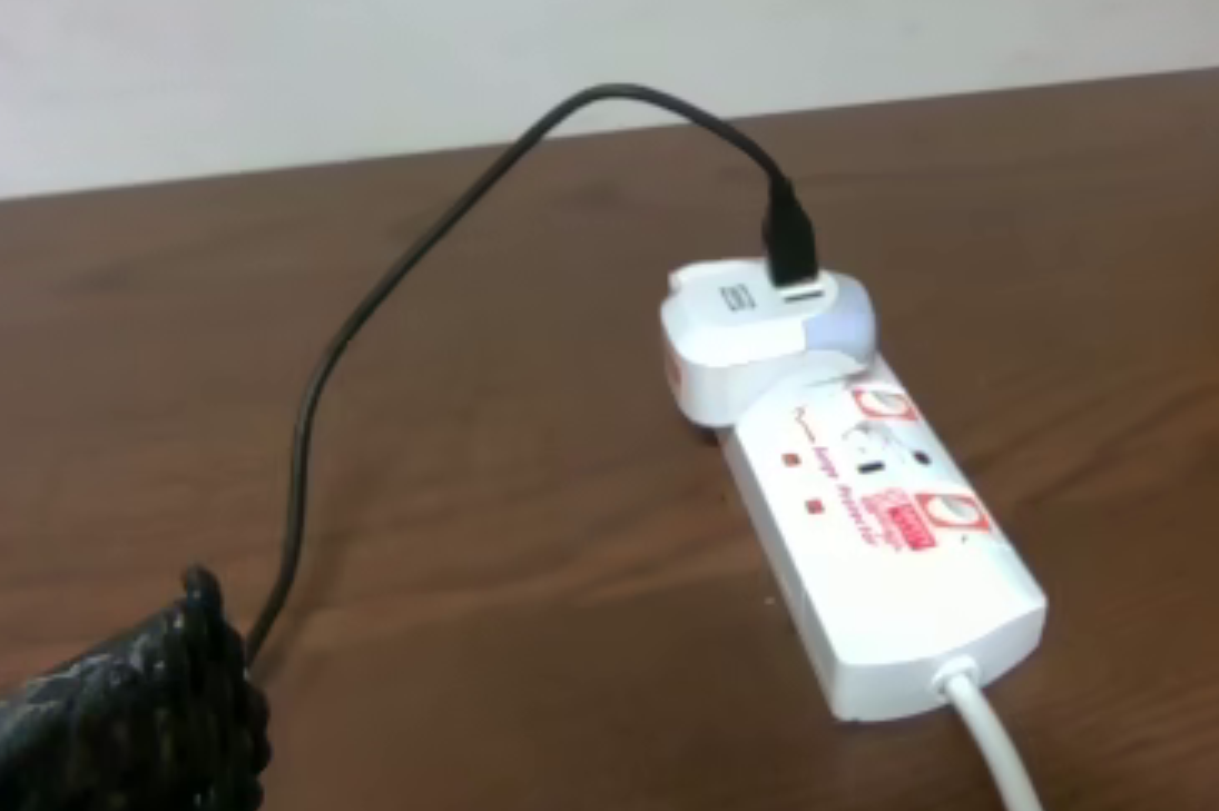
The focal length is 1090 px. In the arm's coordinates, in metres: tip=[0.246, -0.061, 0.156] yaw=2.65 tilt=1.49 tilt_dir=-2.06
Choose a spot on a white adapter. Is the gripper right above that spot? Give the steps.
White adapter: pixel (749, 328)
Where the gripper would land: below the image
Error right in the image ≈ -0.007 m
Error up in the image ≈ 0.230 m
Image right, in the arm's axes = (cos(yaw), sin(yaw)) = (cos(2.65), sin(2.65)) = (-0.882, 0.472)
Image up, in the arm's axes = (-sin(yaw), cos(yaw)) = (-0.472, -0.882)
Move = error right × image right + error up × image up = -0.007 × (-0.882, 0.472) + 0.230 × (-0.472, -0.882) = (-0.102, -0.206) m
Goal = tip + move = (0.246, -0.061) + (-0.102, -0.206) = (0.144, -0.267) m
Length of the move = √((-0.102)² + (-0.206)²) = 0.230 m
Lined up (within 0.02 m)? 0.230 ≥ 0.02, so no
